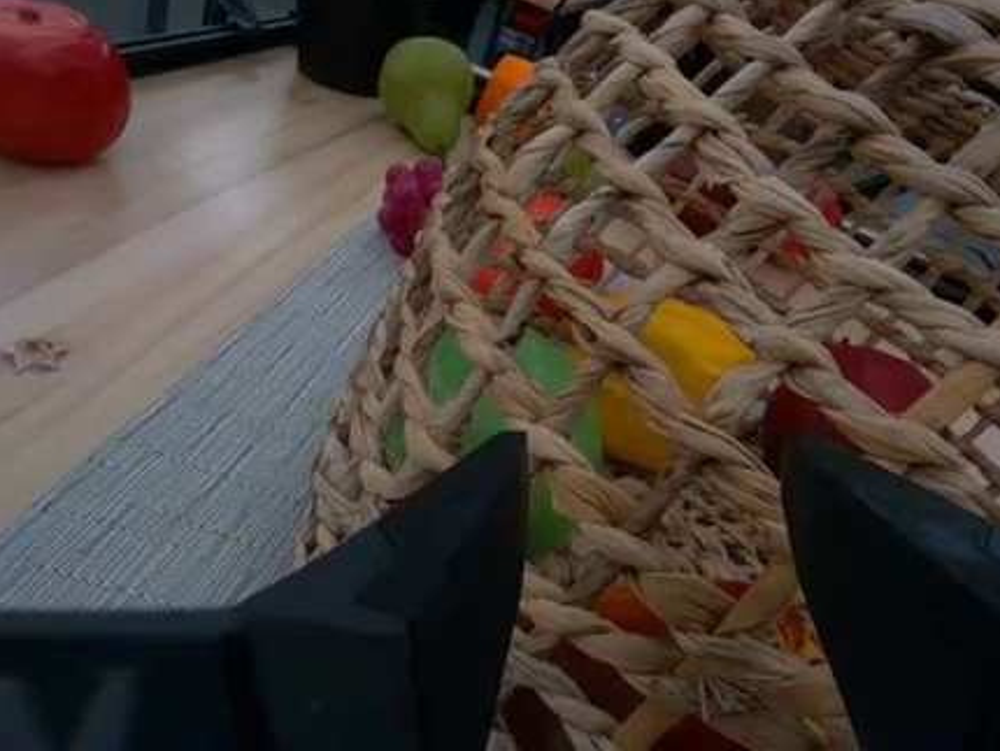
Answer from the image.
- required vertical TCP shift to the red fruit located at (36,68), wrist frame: Up: 2in
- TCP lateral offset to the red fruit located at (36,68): Left: 11in
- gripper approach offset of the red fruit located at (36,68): 11in
